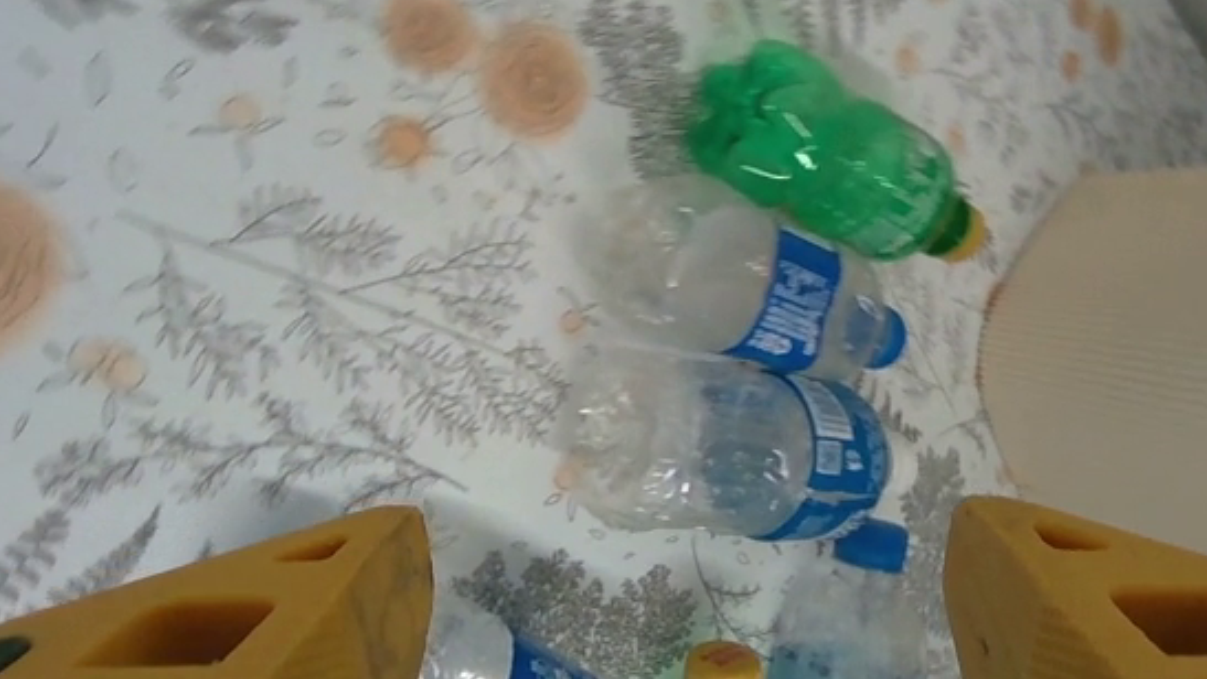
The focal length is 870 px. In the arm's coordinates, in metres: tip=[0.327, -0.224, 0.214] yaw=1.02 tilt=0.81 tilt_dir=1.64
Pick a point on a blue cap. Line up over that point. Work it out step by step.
Blue cap: pixel (879, 545)
Going straight down, the gripper lands at: (236, 343)
Offset right in the picture: about 0.250 m
Offset up in the picture: about -0.114 m
Picture right, in the arm's axes = (cos(yaw), sin(yaw)) = (cos(1.02), sin(1.02)) = (0.523, 0.852)
Picture up, in the arm's axes = (-sin(yaw), cos(yaw)) = (-0.852, 0.523)
Move = offset right * picture right + offset up * picture up = 0.250 * (0.523, 0.852) + (-0.114) * (-0.852, 0.523) = (0.228, 0.153) m
Target = tip + move = (0.327, -0.224) + (0.228, 0.153) = (0.555, -0.071) m
Length of the move = sqrt(0.228^2 + 0.153^2) = 0.275 m
Lined up to begin with (within 0.02 m)? 0.275 >= 0.02, so no
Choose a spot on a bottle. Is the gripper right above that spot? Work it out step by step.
Bottle: pixel (848, 644)
Going straight down, the gripper lands at: (236, 343)
Offset right in the picture: about 0.231 m
Offset up in the picture: about -0.153 m
Picture right, in the arm's axes = (cos(yaw), sin(yaw)) = (cos(1.02), sin(1.02)) = (0.523, 0.852)
Picture up, in the arm's axes = (-sin(yaw), cos(yaw)) = (-0.852, 0.523)
Move = offset right * picture right + offset up * picture up = 0.231 * (0.523, 0.852) + (-0.153) * (-0.852, 0.523) = (0.251, 0.117) m
Target = tip + move = (0.327, -0.224) + (0.251, 0.117) = (0.578, -0.107) m
Length of the move = sqrt(0.251^2 + 0.117^2) = 0.277 m
Lined up (within 0.02 m)? 0.277 >= 0.02, so no
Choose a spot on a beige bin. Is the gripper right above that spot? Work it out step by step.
Beige bin: pixel (1181, 369)
Going straight down, the gripper lands at: (236, 343)
Offset right in the picture: about 0.375 m
Offset up in the picture: about -0.042 m
Picture right, in the arm's axes = (cos(yaw), sin(yaw)) = (cos(1.02), sin(1.02)) = (0.523, 0.852)
Picture up, in the arm's axes = (-sin(yaw), cos(yaw)) = (-0.852, 0.523)
Move = offset right * picture right + offset up * picture up = 0.375 * (0.523, 0.852) + (-0.042) * (-0.852, 0.523) = (0.232, 0.298) m
Target = tip + move = (0.327, -0.224) + (0.232, 0.298) = (0.559, 0.074) m
Length of the move = sqrt(0.232^2 + 0.298^2) = 0.378 m
Lined up (within 0.02 m)? 0.378 >= 0.02, so no
